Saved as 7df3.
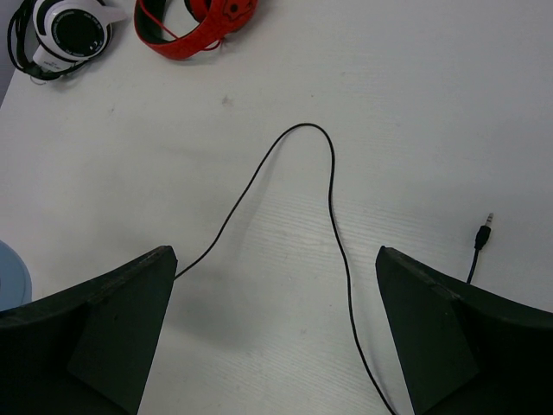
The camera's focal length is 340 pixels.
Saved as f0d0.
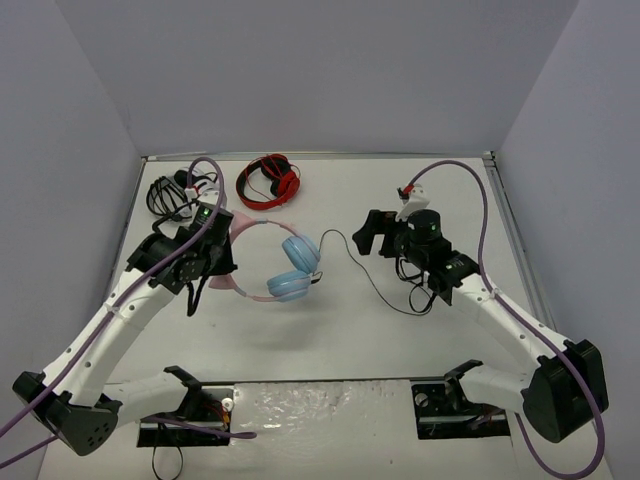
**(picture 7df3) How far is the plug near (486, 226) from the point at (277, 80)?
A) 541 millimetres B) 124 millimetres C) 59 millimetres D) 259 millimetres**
D

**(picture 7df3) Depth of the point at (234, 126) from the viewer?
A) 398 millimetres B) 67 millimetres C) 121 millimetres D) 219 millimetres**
A

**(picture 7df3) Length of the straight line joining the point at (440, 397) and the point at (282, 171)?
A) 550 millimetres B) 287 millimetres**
B

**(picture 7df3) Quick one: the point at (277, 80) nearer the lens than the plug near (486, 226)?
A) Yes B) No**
B

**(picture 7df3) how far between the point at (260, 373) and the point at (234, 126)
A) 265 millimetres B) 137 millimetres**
A

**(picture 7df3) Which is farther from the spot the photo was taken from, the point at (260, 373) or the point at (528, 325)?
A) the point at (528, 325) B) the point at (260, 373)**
B

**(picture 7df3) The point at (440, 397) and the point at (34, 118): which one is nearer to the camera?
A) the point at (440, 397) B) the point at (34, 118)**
A

